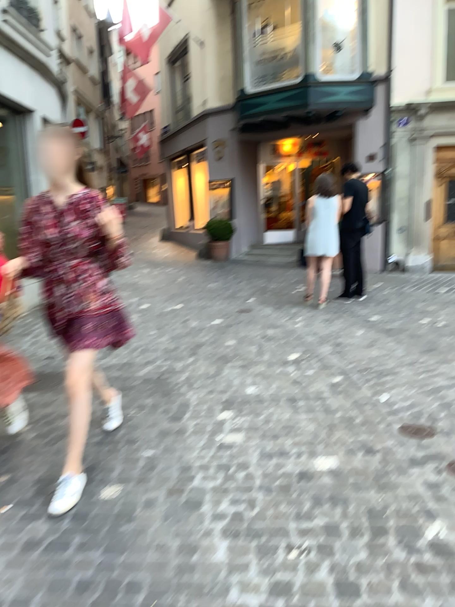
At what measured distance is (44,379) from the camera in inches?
147

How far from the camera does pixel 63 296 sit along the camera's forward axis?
260cm

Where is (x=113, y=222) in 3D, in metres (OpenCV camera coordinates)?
(-0.56, -0.40, 2.50)

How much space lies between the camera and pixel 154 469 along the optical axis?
2572 millimetres

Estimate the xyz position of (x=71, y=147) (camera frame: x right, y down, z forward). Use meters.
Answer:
(-0.75, -0.75, 2.43)

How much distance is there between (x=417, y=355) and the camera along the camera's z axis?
14.0 feet

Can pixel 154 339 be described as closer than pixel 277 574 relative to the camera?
No

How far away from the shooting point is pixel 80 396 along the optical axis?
2706 millimetres

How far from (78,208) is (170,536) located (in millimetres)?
1561

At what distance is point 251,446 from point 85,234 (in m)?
1.43

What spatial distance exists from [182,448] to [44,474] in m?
0.71

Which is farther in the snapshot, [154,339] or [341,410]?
[154,339]

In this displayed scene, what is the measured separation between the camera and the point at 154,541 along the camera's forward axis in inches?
80.0

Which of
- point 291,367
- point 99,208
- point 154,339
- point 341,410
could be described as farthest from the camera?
point 154,339

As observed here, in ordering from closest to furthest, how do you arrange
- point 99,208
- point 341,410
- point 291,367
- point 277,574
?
point 277,574 < point 99,208 < point 341,410 < point 291,367

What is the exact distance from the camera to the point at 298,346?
466 cm

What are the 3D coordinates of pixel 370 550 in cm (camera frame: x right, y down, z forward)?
(54, 94, 195)

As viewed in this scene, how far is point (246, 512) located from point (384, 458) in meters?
0.83

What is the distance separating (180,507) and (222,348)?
2.41 metres

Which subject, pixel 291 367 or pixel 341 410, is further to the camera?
pixel 291 367

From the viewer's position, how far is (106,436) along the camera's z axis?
2950mm

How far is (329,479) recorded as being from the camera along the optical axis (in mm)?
2438

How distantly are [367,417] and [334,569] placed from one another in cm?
136
